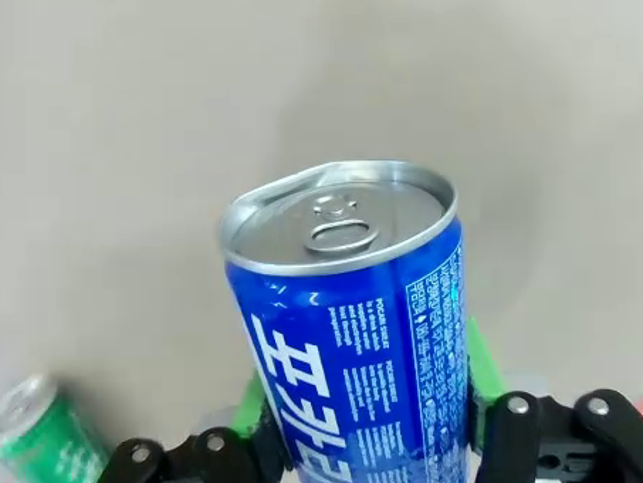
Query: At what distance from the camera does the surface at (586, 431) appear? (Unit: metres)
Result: around 0.094 m
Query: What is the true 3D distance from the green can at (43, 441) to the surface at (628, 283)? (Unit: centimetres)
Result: around 29.9 cm
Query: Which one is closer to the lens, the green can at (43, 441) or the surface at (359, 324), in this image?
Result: the surface at (359, 324)
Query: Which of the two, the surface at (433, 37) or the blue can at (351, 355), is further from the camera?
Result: the surface at (433, 37)
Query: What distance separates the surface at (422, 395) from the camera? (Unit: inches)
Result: around 4.1 in
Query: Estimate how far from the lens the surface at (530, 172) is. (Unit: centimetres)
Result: around 20.6 cm
